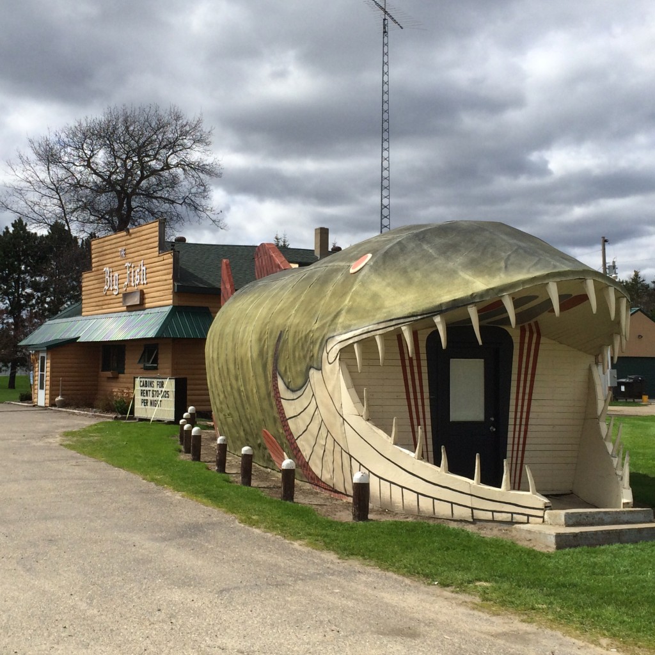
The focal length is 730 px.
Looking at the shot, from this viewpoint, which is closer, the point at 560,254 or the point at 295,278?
the point at 560,254

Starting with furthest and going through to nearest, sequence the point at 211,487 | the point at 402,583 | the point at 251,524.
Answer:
the point at 211,487
the point at 251,524
the point at 402,583

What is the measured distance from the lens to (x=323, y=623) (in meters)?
4.85

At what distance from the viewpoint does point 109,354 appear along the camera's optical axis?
24750mm

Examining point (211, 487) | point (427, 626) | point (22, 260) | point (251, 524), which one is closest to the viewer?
point (427, 626)

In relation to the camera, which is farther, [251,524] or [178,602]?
[251,524]

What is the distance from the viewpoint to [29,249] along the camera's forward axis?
4688 centimetres

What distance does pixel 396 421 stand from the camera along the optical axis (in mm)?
8867

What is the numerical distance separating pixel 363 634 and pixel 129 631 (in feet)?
4.82

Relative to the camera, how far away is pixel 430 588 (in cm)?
579

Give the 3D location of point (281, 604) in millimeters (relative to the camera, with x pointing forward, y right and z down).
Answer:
(5215, -330, 1971)

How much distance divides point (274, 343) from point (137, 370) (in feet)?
43.3

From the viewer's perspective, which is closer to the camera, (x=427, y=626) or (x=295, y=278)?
(x=427, y=626)

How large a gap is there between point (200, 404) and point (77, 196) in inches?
889

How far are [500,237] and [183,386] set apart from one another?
40.0ft

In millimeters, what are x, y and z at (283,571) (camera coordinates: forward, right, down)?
(6105, -365, 2030)

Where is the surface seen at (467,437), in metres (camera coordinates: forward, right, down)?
(9.41, 1.80, 1.41)

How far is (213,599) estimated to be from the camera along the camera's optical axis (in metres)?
5.31

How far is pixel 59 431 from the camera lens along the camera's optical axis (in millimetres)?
17562

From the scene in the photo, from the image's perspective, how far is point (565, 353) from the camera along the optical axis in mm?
9984

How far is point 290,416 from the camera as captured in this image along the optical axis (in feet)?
33.5

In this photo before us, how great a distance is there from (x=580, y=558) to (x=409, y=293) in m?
3.34

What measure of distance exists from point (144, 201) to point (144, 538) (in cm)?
3543
